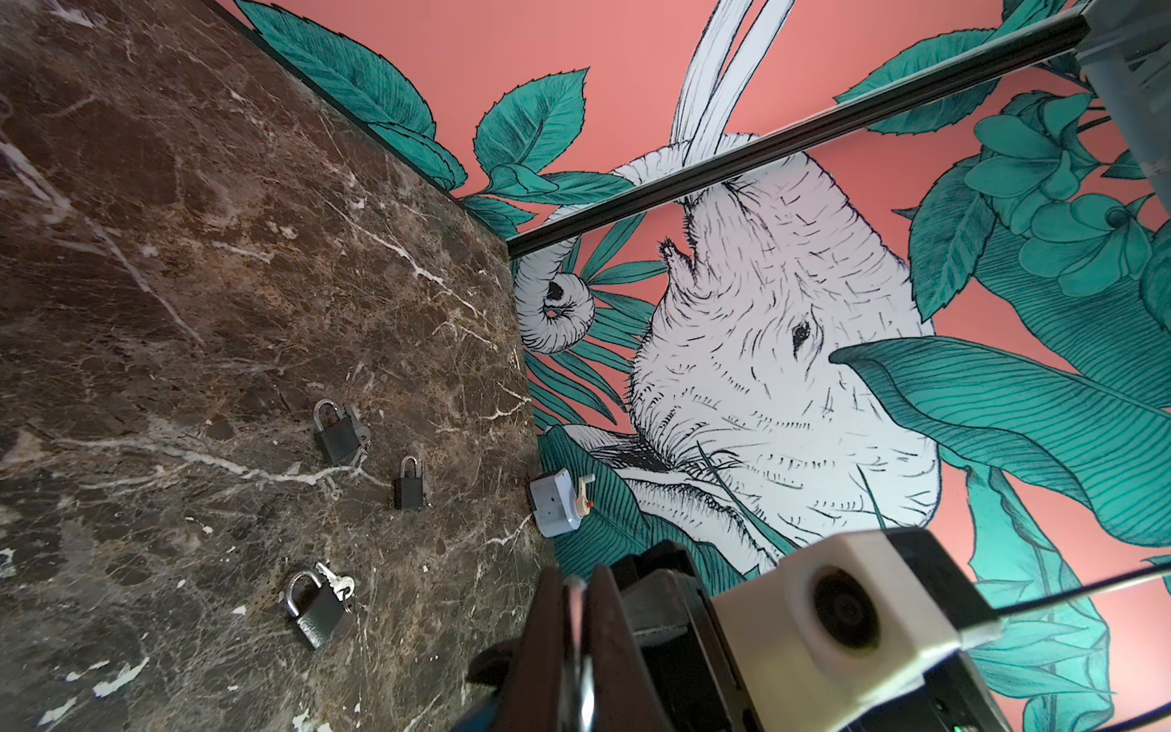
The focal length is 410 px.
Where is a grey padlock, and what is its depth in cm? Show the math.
Location: (343, 435)
Edge pixels: (315, 406), (356, 455)
Span in pixels = sqrt((356 - 315)**2 + (455 - 406)**2) = 64 px
Actual span ~ 5.3 cm
Distance = focal length * actual span / span in pixels = 410 * 5.3 / 64 = 34.0 cm
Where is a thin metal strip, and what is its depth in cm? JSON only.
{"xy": [1051, 36], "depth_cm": 60.1}
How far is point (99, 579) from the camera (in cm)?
21.5
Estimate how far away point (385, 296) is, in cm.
46.4
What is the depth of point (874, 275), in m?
0.660
